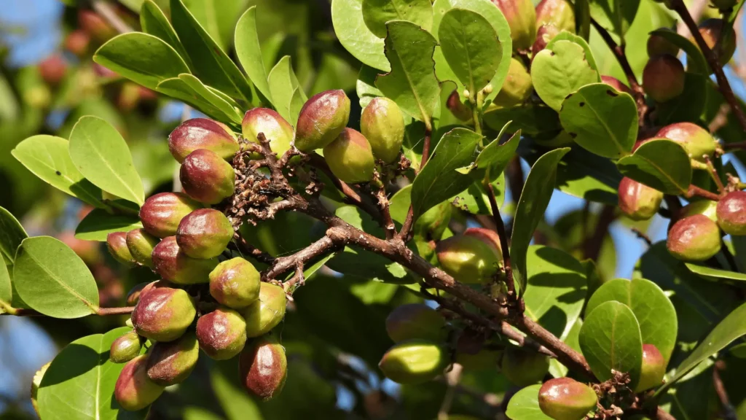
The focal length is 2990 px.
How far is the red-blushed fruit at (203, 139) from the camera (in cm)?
108.6
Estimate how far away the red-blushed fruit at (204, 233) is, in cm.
106.2
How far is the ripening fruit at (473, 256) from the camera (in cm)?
112.9
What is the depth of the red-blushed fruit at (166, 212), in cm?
108.2
